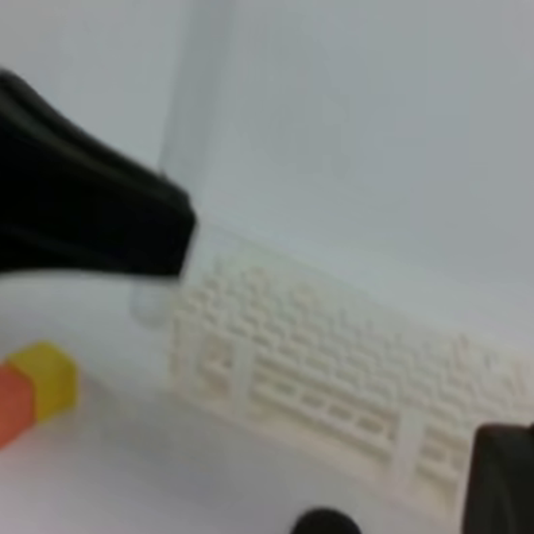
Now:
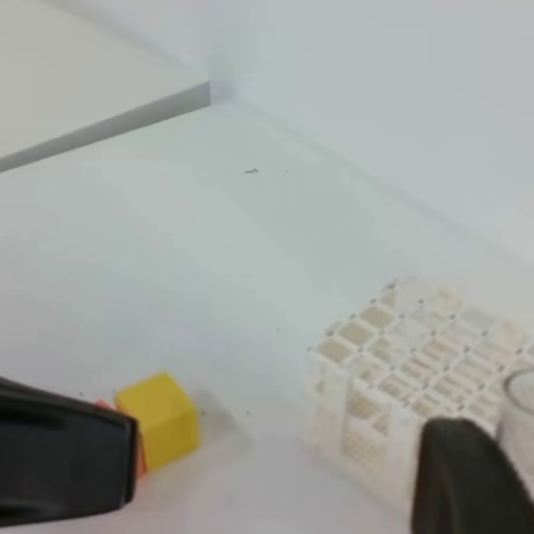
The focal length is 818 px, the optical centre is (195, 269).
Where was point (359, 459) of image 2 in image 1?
[208, 392]
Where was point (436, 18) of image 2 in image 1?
[229, 80]
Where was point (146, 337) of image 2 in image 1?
[13, 330]
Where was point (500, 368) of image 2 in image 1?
[306, 312]
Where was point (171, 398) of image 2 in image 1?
[53, 359]
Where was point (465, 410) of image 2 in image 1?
[286, 338]
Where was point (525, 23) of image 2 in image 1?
[296, 81]
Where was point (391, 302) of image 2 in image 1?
[222, 276]
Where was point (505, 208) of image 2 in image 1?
[290, 226]
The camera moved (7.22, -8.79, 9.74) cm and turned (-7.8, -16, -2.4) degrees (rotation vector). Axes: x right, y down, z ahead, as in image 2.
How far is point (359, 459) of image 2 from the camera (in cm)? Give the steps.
Same point in image 1: (208, 392)
Lens distortion: small
Without the rotation = (208, 392) rotated by (7.8, 16, 2.4) degrees = (439, 287)
Shift in y = 287 − 459 = -172 px
Pixels from centre = 287 − 269 = 18 px
Depth = (focal length × move down − pixels from centre × move ahead) ÷ shift = (818 × (-8.79) − 18 × 9.74) ÷ (-172) = (-7190.22 − 175.32) ÷ (-172) = -7365.54 ÷ (-172) = 42.8 cm
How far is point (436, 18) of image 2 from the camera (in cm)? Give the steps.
Same point in image 1: (229, 80)
Lens distortion: small
Without the rotation = (229, 80) rotated by (7.8, 16, 2.4) degrees = (485, -50)
Shift in y = -50 − 18 = -68 px
Pixels from centre = -50 − 269 = -319 px
Depth = (focal length × move down − pixels from centre × move ahead) ÷ shift = (818 × (-8.79) − (-319) × 9.74) ÷ (-68) = (-7190.22 − (-3107.06)) ÷ (-68) = -4083.16 ÷ (-68) = 60.0 cm
